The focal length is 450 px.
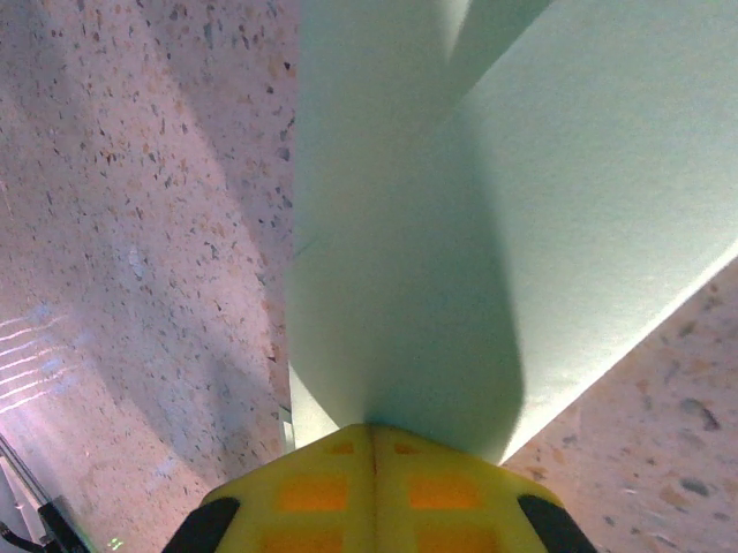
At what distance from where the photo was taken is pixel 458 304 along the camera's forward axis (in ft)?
0.235

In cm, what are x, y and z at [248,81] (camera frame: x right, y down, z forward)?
(-2.3, -3.8, 8.4)

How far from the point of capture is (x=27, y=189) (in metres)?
0.185

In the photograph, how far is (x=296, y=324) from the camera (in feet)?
0.322

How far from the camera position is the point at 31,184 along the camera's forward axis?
181mm

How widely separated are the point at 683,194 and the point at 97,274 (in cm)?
17.8

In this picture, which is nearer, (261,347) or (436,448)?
(436,448)

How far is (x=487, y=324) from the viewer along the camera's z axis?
2.73 inches

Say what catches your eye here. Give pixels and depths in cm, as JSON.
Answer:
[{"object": "paper", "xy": [519, 230], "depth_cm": 6.2}]

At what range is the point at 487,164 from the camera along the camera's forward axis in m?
0.062

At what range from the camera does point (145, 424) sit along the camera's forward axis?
7.18 inches

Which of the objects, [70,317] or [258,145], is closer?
[258,145]

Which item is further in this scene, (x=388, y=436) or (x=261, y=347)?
(x=261, y=347)

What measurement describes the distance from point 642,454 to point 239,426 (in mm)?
104

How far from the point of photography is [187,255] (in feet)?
0.390

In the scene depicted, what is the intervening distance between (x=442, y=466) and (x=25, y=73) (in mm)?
178

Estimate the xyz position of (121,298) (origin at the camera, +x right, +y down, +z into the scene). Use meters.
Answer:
(-0.087, 0.006, 0.157)

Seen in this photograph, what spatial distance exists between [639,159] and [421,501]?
5.3 cm
